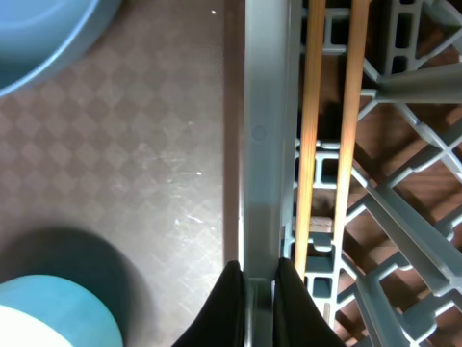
Prompt: Find: distance between gripper tips and the wooden chopstick at 316,19.
Response: 11 cm.

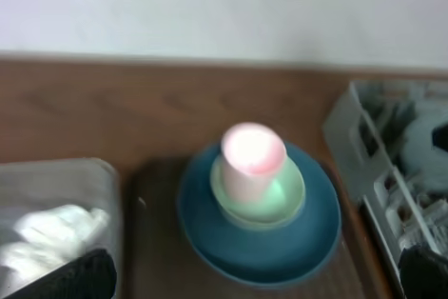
Prompt: Find: distance between gripper tips and the pink cup at 254,149.
Response: 29 cm.

